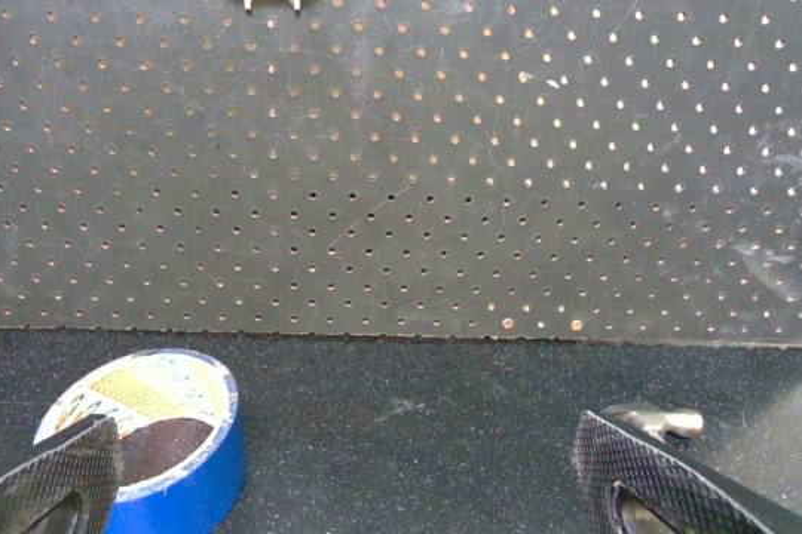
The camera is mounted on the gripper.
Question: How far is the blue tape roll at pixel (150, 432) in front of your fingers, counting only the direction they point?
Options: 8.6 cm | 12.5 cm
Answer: 12.5 cm

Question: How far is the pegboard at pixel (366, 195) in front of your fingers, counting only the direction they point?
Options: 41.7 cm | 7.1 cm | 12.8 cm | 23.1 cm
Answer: 23.1 cm

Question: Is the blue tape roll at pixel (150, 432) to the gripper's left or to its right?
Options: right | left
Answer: left

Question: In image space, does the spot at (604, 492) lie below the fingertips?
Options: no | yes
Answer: yes

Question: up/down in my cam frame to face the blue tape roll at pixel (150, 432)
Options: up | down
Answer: down

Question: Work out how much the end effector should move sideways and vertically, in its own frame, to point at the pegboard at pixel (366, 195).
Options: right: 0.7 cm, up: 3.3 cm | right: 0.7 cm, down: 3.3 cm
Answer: right: 0.7 cm, down: 3.3 cm

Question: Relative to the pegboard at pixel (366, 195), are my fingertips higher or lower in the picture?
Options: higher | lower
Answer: lower

